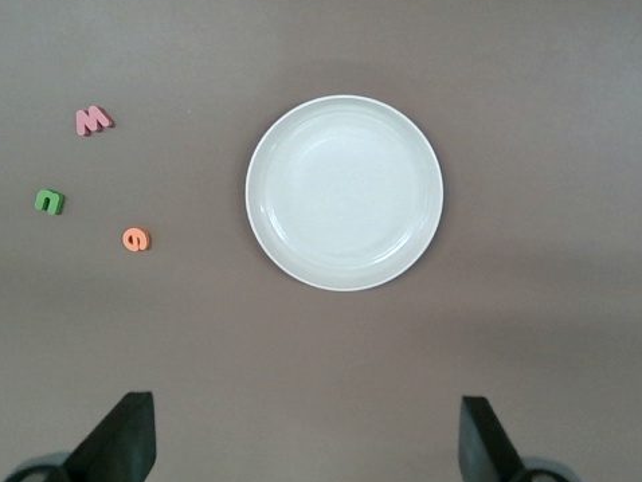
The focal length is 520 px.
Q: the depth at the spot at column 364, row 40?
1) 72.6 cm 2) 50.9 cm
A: 2)
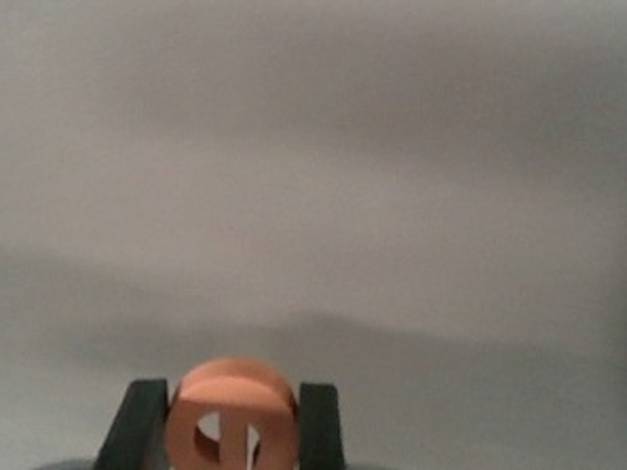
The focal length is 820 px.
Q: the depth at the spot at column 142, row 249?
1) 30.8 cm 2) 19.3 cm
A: 2)
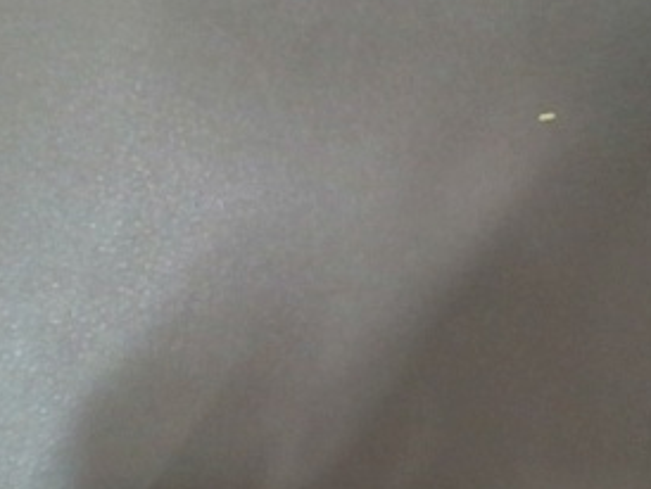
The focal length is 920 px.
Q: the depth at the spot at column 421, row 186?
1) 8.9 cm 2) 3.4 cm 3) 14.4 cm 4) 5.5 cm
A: 3)
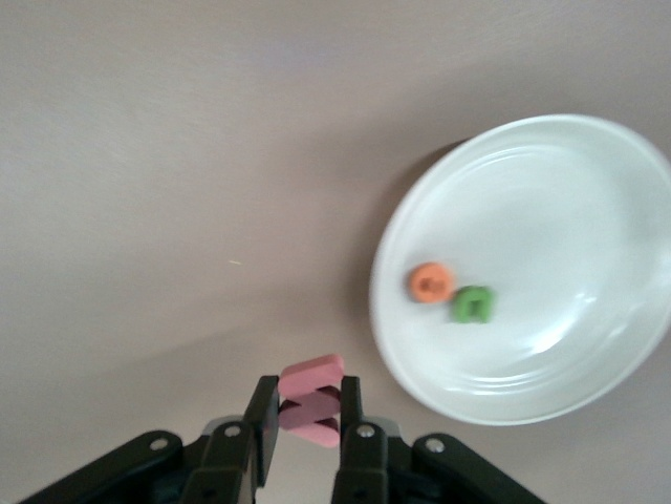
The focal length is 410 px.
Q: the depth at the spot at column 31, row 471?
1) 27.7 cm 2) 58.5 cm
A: 1)
